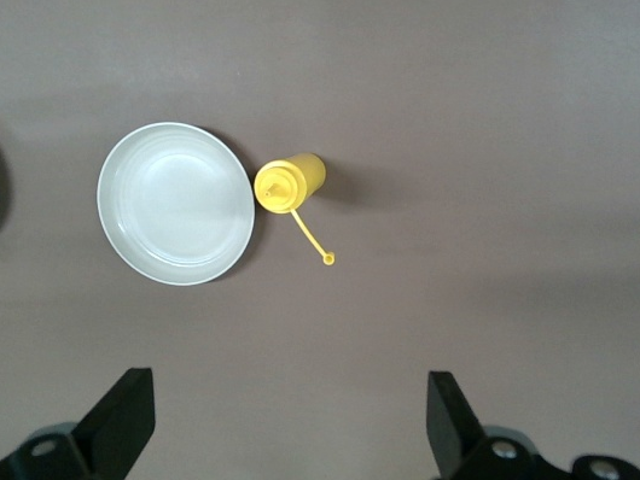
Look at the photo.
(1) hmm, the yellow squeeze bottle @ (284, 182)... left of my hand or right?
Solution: Left
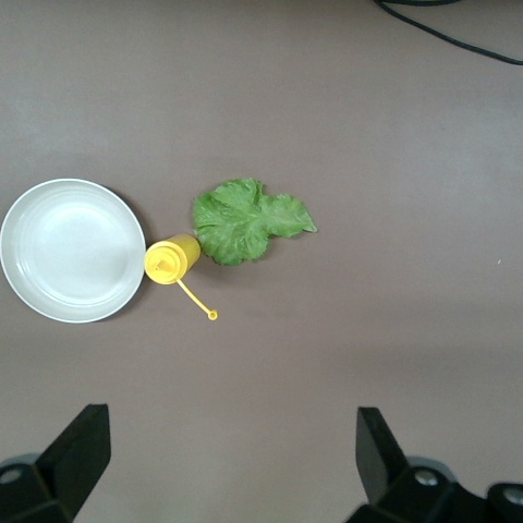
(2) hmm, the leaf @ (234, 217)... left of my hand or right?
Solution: Left
